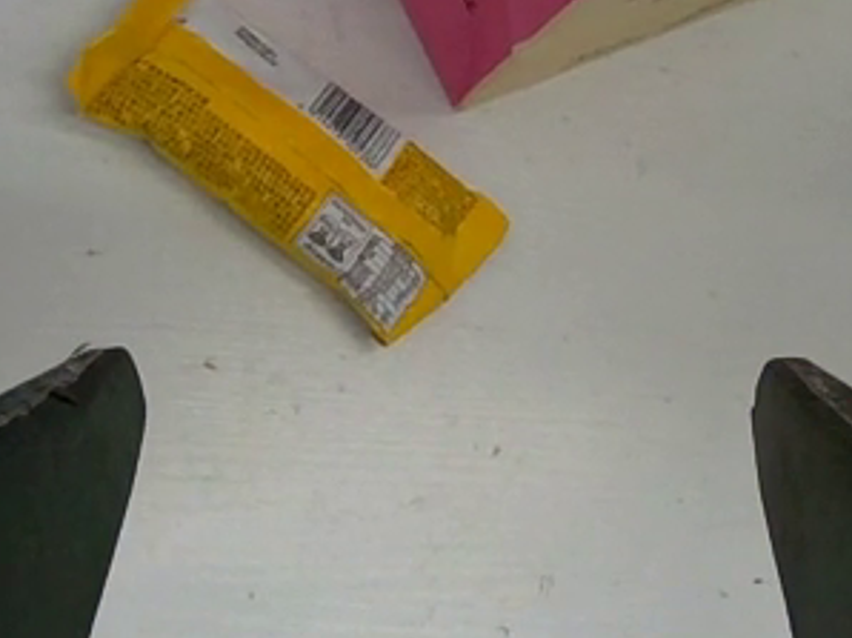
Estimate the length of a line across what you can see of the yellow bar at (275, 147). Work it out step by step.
True span ≈ 13.3 cm
Endpoints: (117, 16), (454, 296)
Apparent span = √((454 - 117)² + (296 - 16)²) = 438 px
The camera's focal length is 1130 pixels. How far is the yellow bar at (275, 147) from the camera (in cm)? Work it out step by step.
Distance = focal length × true span / apparent span = 1130 × 13.3 / 438 = 34.3 cm
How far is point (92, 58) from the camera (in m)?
0.33
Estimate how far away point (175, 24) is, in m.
0.34
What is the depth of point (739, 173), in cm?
42.7
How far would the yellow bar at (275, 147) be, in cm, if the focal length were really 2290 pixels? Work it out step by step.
Distance = focal length × true span / apparent span = 2290 × 13.3 / 438 = 69.5 cm
